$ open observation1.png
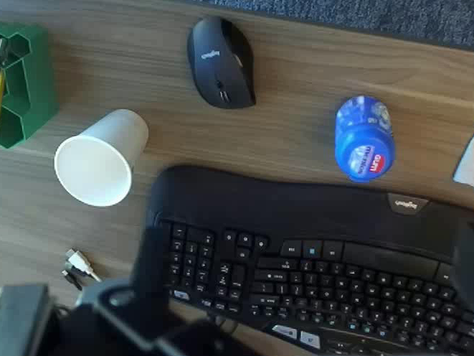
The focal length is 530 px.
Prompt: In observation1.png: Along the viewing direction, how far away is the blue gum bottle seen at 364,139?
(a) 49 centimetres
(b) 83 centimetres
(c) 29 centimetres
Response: (a) 49 centimetres

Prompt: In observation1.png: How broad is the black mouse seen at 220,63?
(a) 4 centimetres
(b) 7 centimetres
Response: (b) 7 centimetres

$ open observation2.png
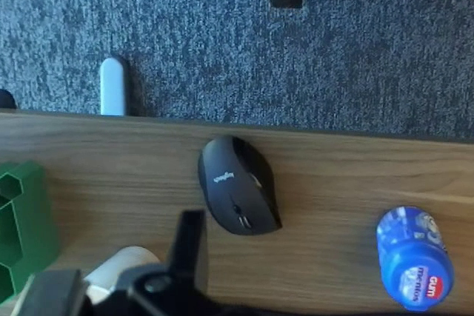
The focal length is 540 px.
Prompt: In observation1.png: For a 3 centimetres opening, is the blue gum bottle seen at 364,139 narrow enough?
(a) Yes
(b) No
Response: (b) No

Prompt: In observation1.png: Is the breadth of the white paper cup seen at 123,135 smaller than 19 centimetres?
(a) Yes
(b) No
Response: (a) Yes

